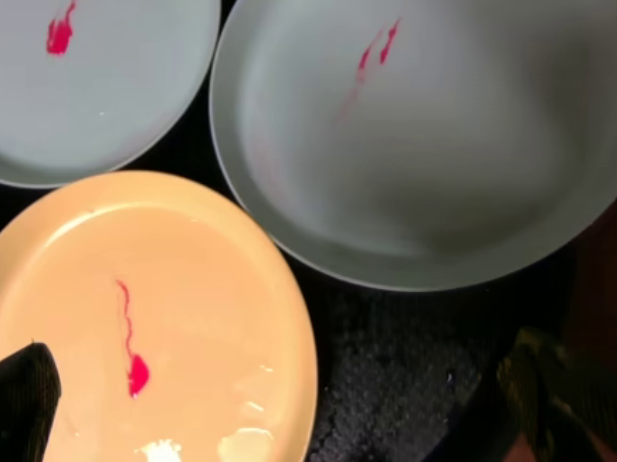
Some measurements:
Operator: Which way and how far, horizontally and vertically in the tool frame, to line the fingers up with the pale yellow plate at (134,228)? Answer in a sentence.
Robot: It's 7.0 cm left and 3.8 cm down in the gripper's frame.
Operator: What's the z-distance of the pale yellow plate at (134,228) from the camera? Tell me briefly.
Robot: Somewhere near 23.6 cm.
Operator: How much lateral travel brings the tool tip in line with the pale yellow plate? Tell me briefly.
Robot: Should be 7.0 cm left.
